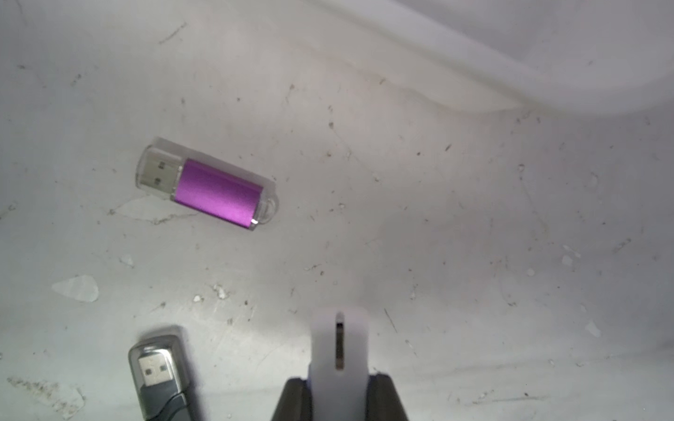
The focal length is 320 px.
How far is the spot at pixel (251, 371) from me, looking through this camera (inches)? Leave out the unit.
5.5
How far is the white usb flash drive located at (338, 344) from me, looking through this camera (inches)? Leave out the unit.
3.4
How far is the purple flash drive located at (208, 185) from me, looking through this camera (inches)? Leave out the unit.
4.9
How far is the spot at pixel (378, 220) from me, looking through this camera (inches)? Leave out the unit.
5.4
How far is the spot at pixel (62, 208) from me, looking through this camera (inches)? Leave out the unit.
5.0
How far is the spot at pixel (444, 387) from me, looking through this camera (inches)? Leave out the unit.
5.9
